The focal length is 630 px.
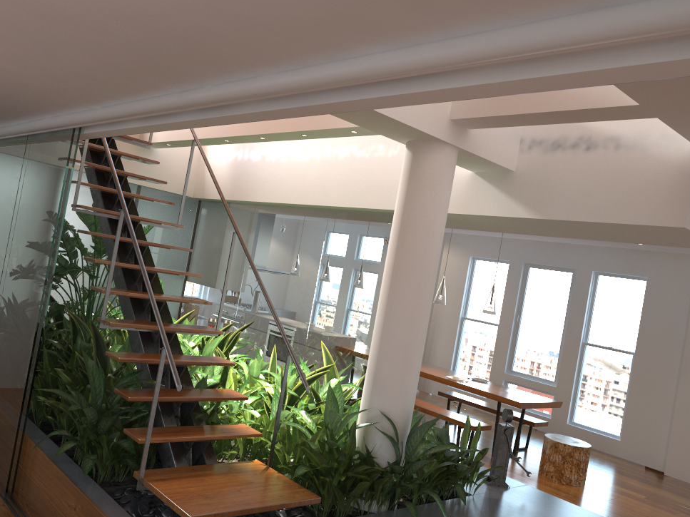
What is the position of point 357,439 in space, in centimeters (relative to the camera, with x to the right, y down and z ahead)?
(8, 110, 383)

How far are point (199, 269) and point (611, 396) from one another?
219 inches

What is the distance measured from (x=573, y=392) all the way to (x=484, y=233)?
102 inches

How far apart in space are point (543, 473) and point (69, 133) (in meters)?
5.43

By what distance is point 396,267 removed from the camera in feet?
12.5

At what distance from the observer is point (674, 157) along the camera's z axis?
352 centimetres

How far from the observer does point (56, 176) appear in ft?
13.0

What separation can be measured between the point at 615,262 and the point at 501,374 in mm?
2334

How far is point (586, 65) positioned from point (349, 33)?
0.62m

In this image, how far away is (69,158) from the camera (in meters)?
3.86

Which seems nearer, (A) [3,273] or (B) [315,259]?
(A) [3,273]

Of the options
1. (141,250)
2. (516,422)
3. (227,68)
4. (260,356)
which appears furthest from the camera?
(516,422)

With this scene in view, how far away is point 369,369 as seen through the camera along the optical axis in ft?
12.6

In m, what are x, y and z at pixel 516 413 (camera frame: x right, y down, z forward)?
(2.08, 1.89, 7.68)

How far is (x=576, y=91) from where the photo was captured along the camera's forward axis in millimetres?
3168

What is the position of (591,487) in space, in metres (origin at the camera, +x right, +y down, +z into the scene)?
(2.51, 2.33, 6.43)

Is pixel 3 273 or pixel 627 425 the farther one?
pixel 627 425

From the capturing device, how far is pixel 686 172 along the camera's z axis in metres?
3.47

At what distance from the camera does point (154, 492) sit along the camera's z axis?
119 inches

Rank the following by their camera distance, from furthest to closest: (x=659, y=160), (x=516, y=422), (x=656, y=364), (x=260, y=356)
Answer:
1. (x=516, y=422)
2. (x=656, y=364)
3. (x=260, y=356)
4. (x=659, y=160)

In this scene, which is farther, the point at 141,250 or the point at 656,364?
the point at 656,364

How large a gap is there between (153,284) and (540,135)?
9.11 ft

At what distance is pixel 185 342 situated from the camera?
5156 millimetres
